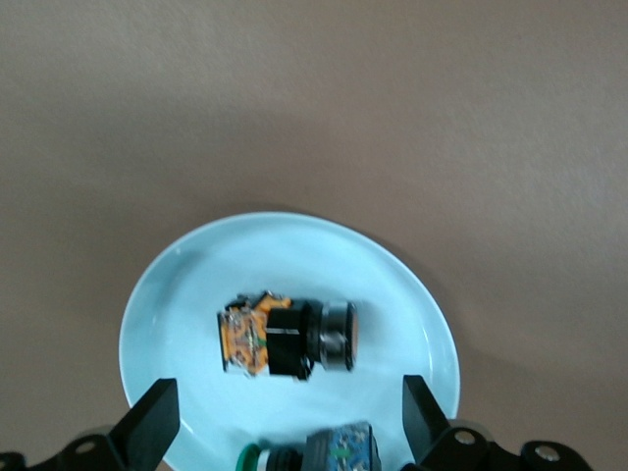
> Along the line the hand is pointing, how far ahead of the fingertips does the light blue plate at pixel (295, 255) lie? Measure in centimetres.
Around 4.6 centimetres forward.
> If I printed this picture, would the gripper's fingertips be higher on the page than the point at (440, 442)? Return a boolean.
True.
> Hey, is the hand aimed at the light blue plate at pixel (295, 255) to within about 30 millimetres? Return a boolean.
false
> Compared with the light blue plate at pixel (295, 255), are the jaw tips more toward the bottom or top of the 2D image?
The jaw tips are closer to the bottom edge than the light blue plate at pixel (295, 255).
